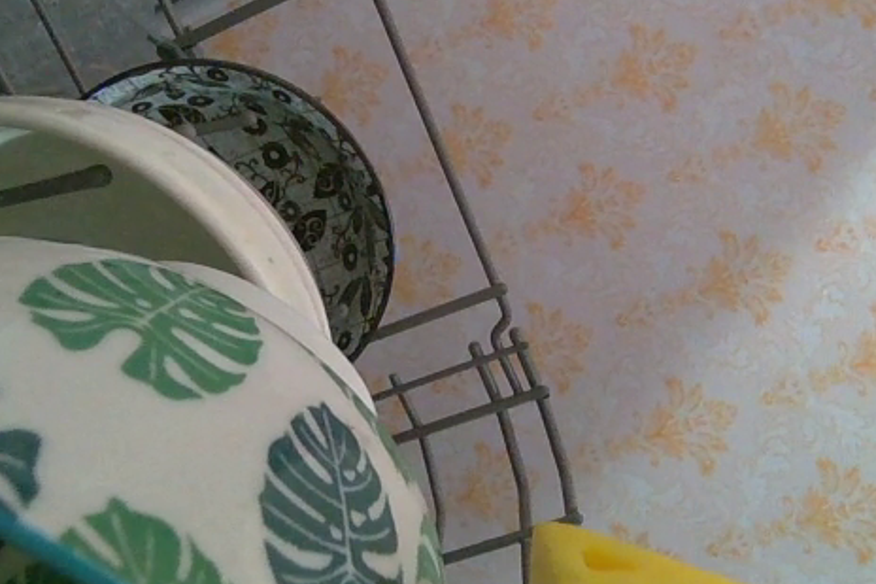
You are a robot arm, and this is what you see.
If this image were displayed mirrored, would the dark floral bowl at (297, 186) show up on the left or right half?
right
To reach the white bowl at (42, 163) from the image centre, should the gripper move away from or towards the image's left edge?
towards
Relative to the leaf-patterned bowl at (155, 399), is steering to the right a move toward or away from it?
away from
